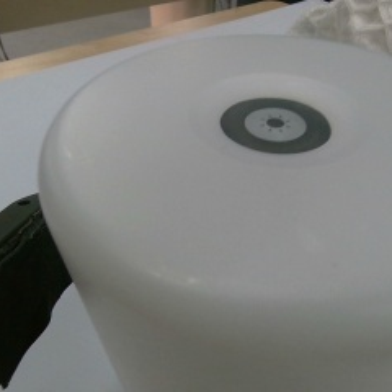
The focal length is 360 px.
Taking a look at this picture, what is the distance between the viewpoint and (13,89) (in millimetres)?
323

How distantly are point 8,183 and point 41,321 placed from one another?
0.576 feet

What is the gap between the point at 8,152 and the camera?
254 millimetres

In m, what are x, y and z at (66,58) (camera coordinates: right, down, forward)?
(-0.151, -0.160, 0.414)

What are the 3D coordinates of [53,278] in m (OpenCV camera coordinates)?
(-0.033, 0.019, 0.083)

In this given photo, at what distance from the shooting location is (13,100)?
12.13 inches

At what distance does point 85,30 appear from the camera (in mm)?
1712

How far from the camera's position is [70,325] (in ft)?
0.530

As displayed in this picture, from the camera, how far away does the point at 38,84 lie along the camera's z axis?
0.330m

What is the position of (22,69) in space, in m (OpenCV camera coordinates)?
(-0.191, -0.139, 0.392)

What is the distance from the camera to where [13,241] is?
0.073 m

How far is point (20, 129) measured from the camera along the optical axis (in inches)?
10.82

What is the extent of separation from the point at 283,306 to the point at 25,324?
0.193ft

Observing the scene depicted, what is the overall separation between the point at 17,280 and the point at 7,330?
10 millimetres

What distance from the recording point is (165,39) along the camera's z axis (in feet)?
1.343
